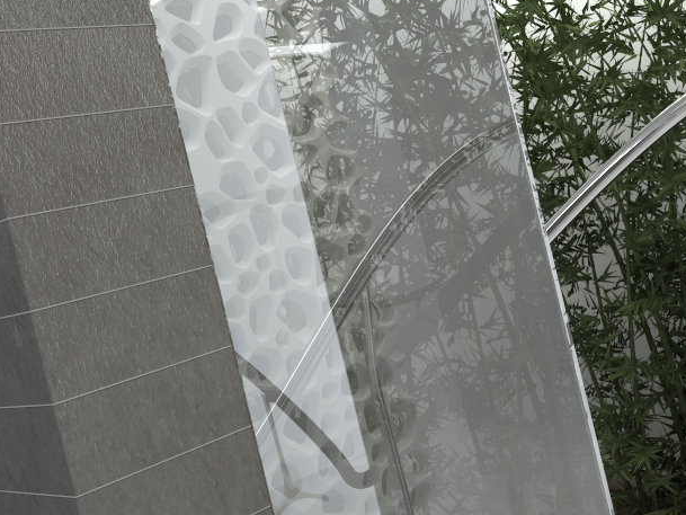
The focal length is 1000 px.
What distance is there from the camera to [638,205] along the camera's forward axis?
4.70 metres

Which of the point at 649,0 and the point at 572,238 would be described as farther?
the point at 572,238

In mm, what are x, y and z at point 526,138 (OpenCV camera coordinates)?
(911, -592, 4893)

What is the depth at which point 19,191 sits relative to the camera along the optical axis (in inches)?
56.7

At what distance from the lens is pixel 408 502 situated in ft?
6.06

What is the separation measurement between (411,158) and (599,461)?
83 centimetres

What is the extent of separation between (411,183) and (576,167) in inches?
125

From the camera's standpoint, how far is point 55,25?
151 centimetres

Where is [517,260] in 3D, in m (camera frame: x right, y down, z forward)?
(0.38, 0.01, 2.14)

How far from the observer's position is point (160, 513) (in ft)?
4.99

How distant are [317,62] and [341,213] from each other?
0.93 feet

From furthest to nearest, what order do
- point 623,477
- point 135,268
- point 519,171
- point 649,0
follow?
point 623,477
point 649,0
point 519,171
point 135,268

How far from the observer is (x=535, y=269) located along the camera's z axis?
85.8 inches

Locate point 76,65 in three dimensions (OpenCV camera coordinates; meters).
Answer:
(-0.40, -0.29, 1.52)

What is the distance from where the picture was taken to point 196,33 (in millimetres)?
1672

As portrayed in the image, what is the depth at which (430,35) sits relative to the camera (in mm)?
2054

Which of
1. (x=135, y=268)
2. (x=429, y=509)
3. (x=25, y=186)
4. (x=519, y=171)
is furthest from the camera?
(x=519, y=171)

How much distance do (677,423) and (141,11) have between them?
4.03 meters

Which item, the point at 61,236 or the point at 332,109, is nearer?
the point at 61,236

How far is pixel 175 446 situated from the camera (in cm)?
155

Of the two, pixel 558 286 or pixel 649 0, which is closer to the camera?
pixel 558 286

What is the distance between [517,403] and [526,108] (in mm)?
3240

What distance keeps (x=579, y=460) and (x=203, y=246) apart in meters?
1.04
